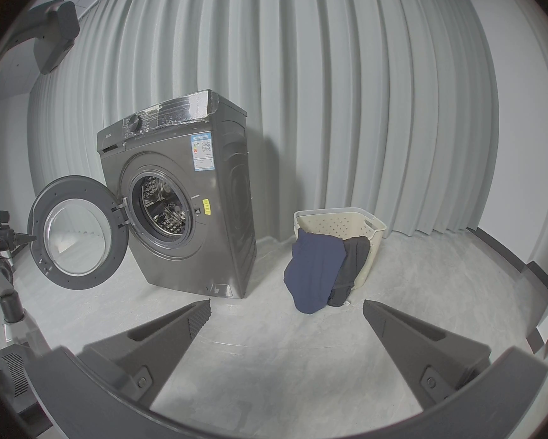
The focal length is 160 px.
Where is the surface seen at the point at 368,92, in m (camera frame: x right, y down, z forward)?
(0.562, -0.774, 0.747)

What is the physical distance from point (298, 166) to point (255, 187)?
0.309 metres

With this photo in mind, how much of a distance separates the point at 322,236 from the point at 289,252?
0.541 m

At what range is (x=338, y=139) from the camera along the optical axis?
2.903 ft

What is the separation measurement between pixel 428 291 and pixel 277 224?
1.021 metres

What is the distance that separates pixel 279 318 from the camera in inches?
25.25

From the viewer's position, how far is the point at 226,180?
21.28 inches

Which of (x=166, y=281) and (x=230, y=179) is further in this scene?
(x=166, y=281)

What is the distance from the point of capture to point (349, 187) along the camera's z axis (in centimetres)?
98.4

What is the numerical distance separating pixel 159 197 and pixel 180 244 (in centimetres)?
46.4

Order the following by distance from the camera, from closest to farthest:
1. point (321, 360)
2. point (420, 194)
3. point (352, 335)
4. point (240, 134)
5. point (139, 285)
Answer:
point (321, 360) → point (352, 335) → point (240, 134) → point (139, 285) → point (420, 194)

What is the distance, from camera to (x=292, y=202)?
1104 millimetres

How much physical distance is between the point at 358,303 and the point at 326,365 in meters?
0.328

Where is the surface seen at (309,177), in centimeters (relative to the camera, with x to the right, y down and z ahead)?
(22.2, -26.2, 100.1)

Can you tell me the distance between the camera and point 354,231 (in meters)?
0.834

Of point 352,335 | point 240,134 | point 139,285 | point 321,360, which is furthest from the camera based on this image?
point 139,285

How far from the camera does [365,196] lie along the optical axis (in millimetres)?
1006

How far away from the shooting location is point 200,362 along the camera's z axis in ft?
1.513

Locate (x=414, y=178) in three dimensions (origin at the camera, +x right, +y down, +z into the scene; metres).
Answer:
(1.018, -0.302, 0.933)

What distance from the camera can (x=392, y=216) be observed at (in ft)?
3.350

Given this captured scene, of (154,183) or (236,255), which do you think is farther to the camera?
(154,183)

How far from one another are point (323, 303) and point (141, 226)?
856 millimetres

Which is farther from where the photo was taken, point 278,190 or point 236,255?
point 278,190
